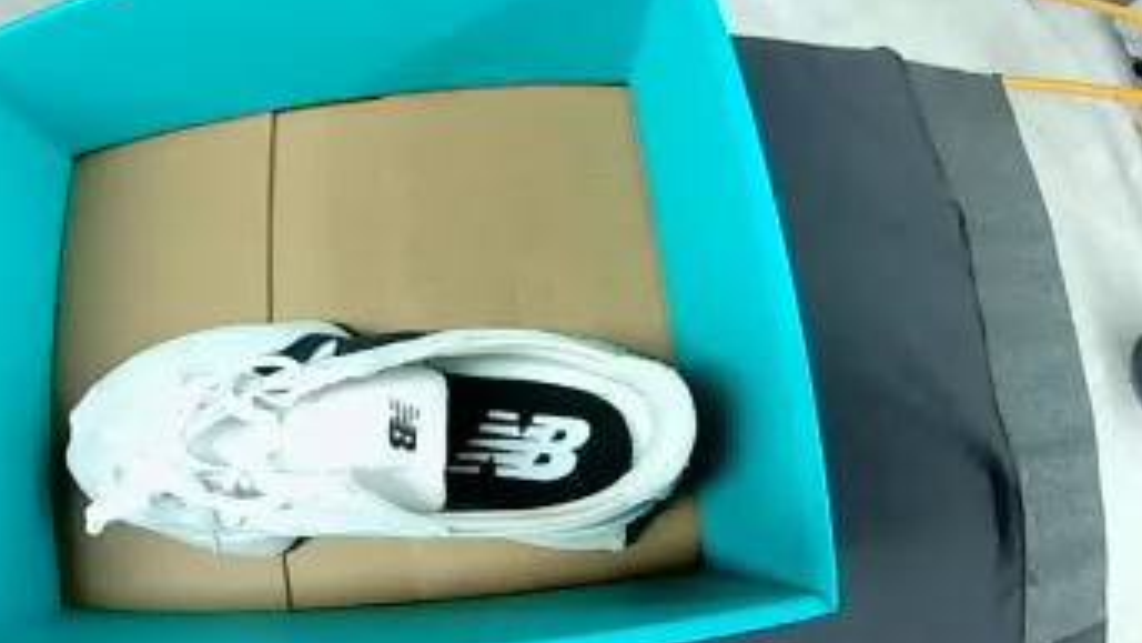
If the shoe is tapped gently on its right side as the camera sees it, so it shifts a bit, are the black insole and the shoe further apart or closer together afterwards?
Further apart
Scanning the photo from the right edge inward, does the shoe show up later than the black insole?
Yes
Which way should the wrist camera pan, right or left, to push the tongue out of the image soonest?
Right
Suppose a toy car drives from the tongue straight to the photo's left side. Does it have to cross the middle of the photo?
No
